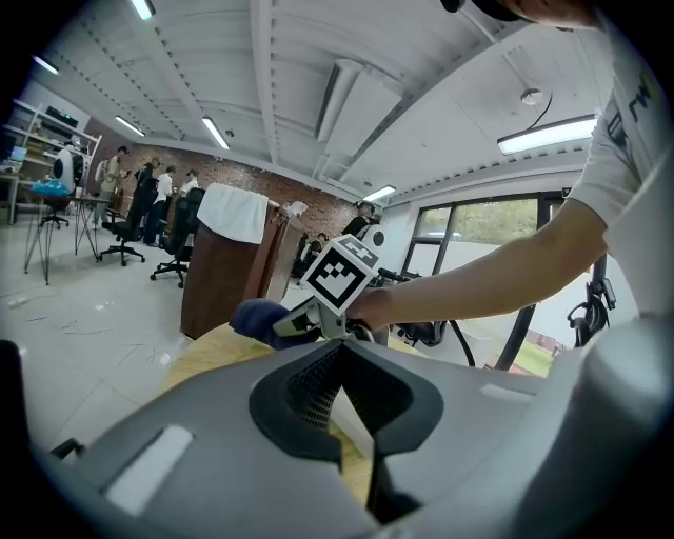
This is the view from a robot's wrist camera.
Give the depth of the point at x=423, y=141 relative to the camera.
Roughly 5.9ft from the viewpoint.

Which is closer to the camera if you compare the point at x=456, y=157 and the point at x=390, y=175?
Going with the point at x=456, y=157.

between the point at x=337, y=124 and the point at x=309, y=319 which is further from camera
The point at x=337, y=124 is more distant.

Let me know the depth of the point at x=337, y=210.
It's about 13.9ft away.

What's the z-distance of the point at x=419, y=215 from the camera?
Close to 11.5ft.

